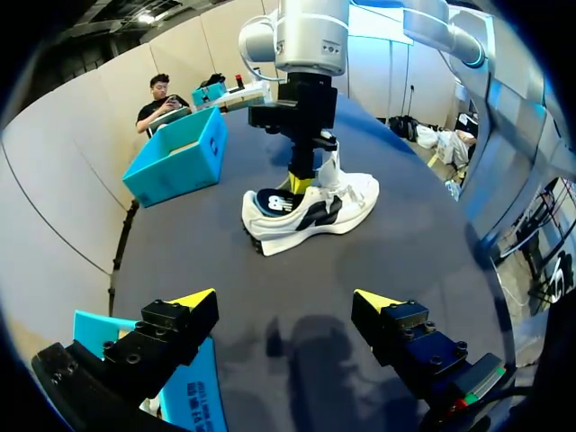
Pick the farther one: the surface at (238, 93) or the surface at (244, 366). The surface at (238, 93).
What distance separates the surface at (199, 72) from the camera? Answer in inches. A rough figure will do. 65 in.
camera to the surface at (229, 137) longer than camera to the surface at (143, 205)? Yes.
Roughly how far is the surface at (229, 137) from the surface at (238, 93) in the actual scene? Answer in inches. A rough figure will do. 46 in.
What distance is the surface at (169, 86) from the camera at? Answer in inches. A rough figure will do. 66 in.
